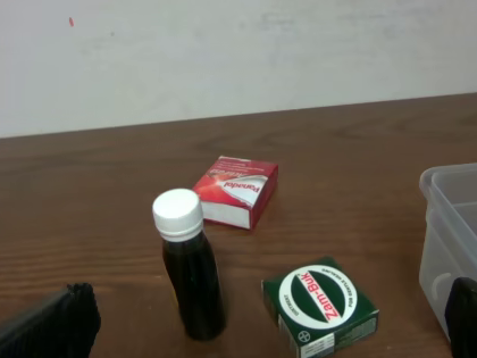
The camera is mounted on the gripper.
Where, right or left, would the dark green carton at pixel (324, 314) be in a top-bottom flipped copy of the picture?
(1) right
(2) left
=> 1
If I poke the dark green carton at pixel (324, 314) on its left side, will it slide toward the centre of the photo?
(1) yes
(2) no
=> 2
